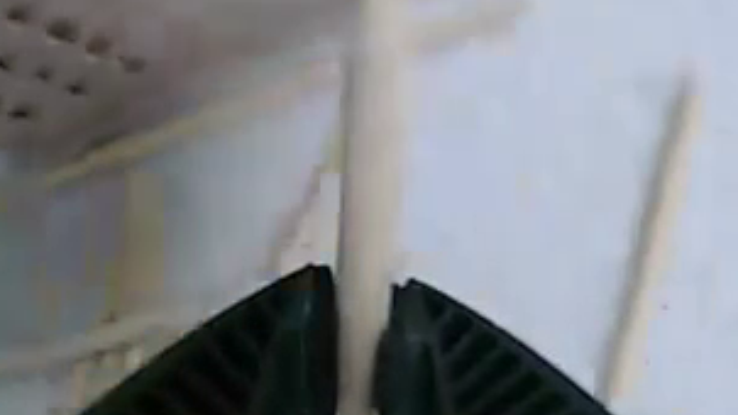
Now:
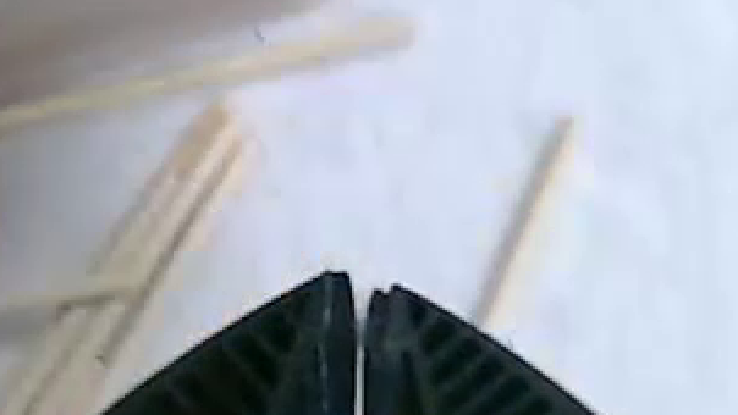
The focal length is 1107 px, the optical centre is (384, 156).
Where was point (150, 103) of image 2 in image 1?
[293, 104]
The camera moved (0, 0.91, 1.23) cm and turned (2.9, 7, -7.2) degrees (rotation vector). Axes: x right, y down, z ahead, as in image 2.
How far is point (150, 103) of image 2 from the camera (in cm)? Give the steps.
Match in image 1: (293, 104)
Lens distortion: small
Corrected for the turn = (293, 104) rotated by (-2.9, -7, 7.2) degrees = (159, 140)
Parallax in y = 140 - 103 = 37 px
Pixels from centre = 140 - 156 = -16 px
Depth = (focal length * move down - pixels from centre * move ahead) / parallax = (1107 * 0.91 - (-16) * 1.23) / 37 = (1007.37 - (-19.68)) / 37 = 1027.05 / 37 = 27.8 cm
